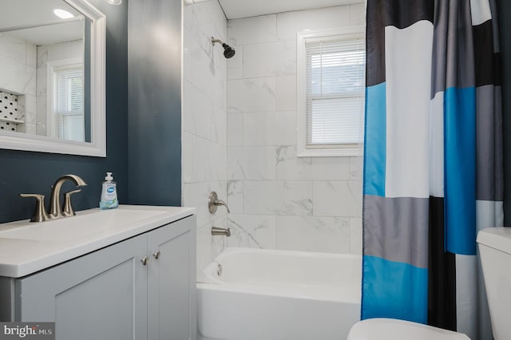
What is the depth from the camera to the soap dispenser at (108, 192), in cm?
133.4
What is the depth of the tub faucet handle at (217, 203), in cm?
200.0
